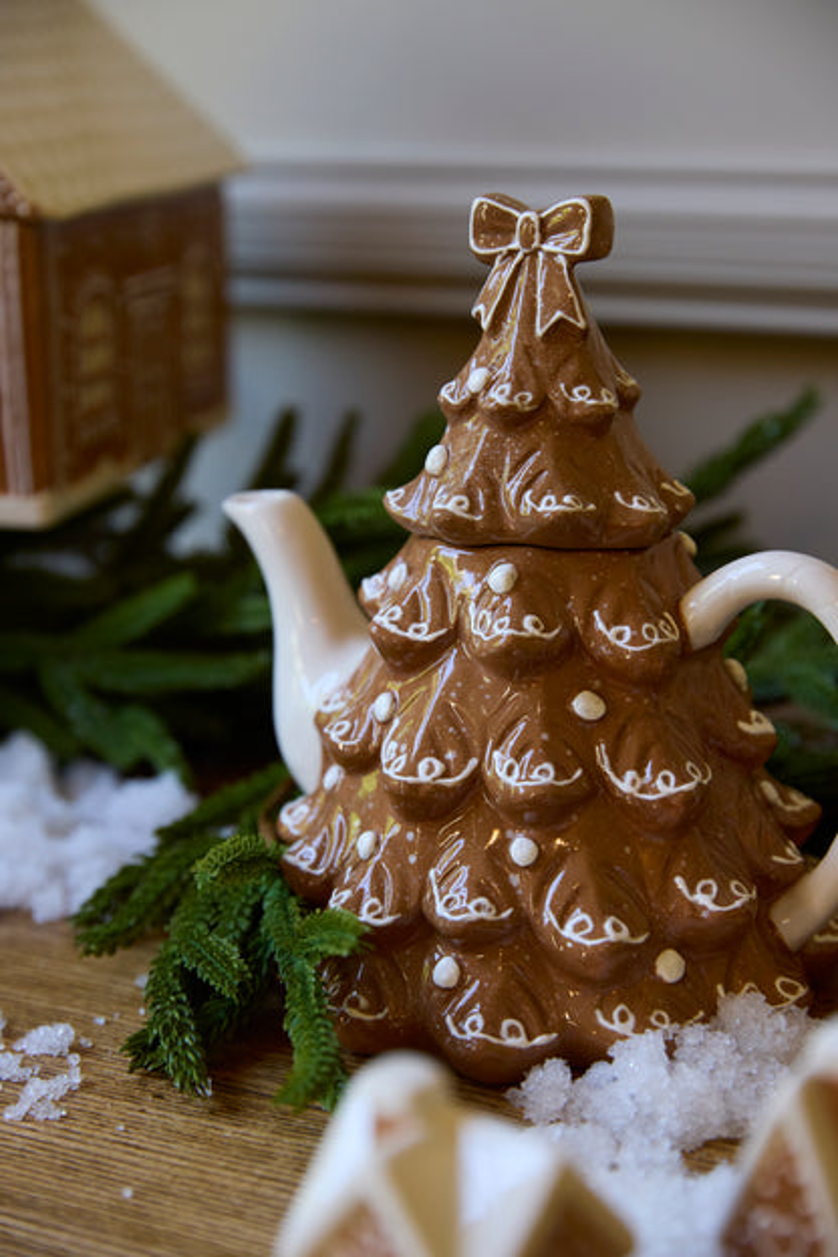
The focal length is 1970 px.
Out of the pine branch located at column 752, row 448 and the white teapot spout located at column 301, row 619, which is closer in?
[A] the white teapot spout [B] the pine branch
A
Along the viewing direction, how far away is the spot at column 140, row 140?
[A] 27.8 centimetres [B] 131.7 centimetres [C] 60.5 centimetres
C
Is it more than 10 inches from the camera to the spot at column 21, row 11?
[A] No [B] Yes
B
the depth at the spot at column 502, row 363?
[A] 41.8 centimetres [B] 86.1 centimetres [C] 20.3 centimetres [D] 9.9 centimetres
A
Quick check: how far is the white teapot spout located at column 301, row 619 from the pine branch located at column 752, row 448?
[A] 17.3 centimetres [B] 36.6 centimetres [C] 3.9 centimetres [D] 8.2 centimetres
A
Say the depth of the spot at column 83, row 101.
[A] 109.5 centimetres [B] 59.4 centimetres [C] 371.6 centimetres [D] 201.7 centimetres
B
